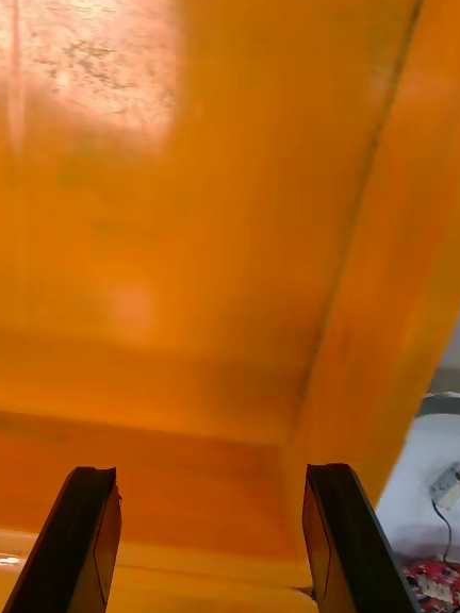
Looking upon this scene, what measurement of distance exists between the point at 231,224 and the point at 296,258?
0.04m

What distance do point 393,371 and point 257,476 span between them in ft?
0.39

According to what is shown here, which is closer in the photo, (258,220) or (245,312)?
(258,220)

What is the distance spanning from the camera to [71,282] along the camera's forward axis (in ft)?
0.66

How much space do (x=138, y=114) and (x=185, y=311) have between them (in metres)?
0.09

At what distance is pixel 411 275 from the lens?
0.472 feet

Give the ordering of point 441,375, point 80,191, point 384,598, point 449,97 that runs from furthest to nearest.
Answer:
point 441,375 > point 80,191 > point 449,97 > point 384,598

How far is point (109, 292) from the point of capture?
20.4cm

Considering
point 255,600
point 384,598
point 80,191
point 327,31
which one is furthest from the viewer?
point 255,600

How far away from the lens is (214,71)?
0.530 ft

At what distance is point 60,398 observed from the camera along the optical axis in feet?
0.76

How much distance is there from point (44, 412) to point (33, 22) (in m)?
0.19

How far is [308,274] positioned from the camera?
20.1 cm

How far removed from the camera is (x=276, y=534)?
205 mm

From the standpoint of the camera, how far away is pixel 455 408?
20.2 centimetres

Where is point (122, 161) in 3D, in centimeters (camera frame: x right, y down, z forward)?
(-4.6, -6.3, 17.7)

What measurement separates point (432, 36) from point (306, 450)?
18.8 cm

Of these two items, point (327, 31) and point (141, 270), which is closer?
point (327, 31)

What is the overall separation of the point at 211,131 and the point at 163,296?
0.264 ft

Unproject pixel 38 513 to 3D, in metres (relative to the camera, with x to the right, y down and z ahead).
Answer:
(-0.088, 0.095, 0.193)

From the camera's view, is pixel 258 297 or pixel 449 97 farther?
pixel 258 297

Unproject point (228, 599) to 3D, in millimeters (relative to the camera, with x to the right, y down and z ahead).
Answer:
(-1, 139, 204)

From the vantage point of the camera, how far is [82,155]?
17.5 cm
